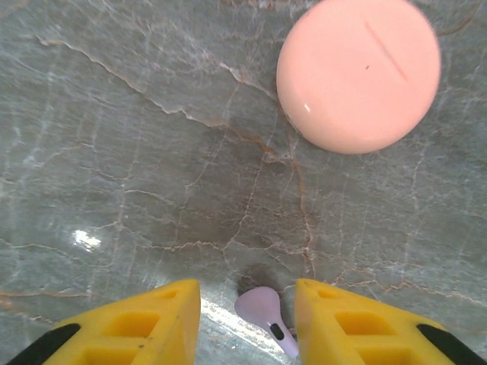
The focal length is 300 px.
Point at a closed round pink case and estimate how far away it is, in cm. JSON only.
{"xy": [358, 74], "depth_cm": 8.6}
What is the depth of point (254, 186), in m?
0.110
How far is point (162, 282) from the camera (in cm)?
11.5
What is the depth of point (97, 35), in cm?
10.4
